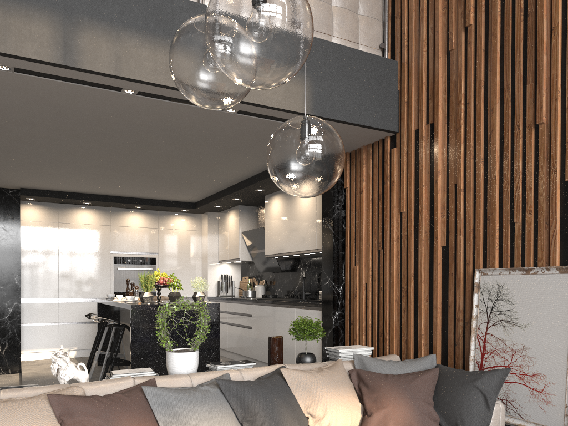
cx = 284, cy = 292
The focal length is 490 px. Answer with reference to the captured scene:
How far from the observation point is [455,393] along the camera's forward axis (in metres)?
2.97

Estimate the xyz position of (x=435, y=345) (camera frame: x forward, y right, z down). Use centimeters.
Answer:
(376, 117, 42)

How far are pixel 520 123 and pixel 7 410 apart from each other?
3.36m

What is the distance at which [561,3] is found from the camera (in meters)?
2.91

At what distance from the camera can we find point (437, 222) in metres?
3.73

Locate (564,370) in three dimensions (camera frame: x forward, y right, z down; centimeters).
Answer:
(282, 163, 46)

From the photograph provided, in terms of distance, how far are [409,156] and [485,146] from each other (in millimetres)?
729

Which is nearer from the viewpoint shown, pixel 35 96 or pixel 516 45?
pixel 516 45

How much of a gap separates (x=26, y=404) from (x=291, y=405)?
135 cm

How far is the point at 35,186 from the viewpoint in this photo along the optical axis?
6462 millimetres

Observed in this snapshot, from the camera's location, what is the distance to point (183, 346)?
4887 mm

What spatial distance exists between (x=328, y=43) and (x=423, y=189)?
136 cm

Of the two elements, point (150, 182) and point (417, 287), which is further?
point (150, 182)

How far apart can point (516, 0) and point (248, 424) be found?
3.17m

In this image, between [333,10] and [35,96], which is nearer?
[35,96]

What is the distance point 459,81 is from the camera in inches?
140

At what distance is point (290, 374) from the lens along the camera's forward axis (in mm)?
2942

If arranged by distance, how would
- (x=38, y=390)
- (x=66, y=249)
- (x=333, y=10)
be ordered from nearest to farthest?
1. (x=38, y=390)
2. (x=333, y=10)
3. (x=66, y=249)

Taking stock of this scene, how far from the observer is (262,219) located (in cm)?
704

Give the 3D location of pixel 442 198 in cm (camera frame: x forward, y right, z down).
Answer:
(373, 122, -72)

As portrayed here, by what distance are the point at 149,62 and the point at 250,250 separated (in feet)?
14.0

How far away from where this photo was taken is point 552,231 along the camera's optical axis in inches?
116

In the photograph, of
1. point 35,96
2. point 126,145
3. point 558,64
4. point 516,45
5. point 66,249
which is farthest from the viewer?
point 66,249
